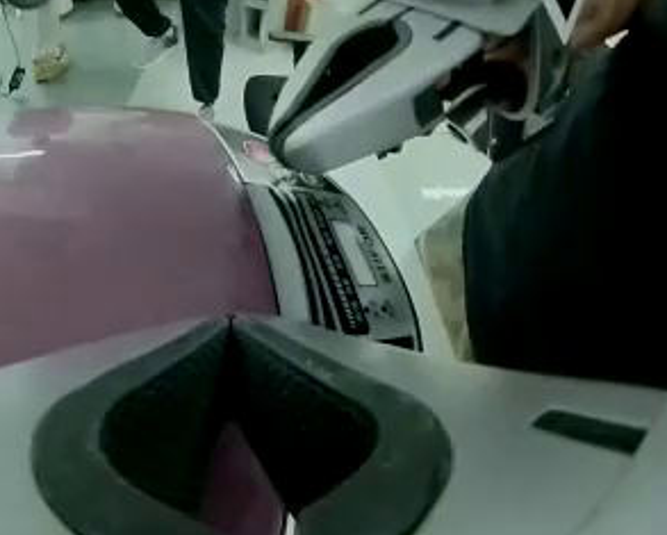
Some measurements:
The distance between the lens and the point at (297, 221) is 165 millimeters.
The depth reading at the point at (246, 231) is 147 millimeters.
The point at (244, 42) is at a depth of 2067 millimeters.
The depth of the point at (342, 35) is 162 millimeters.
